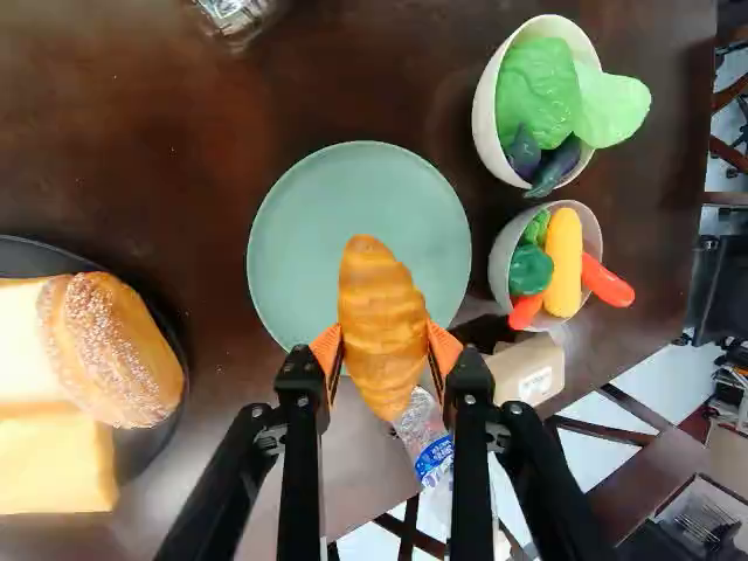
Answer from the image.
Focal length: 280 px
the croissant at (x=382, y=316) width (real)	0.054 m
the croissant at (x=382, y=316) span	0.125 m
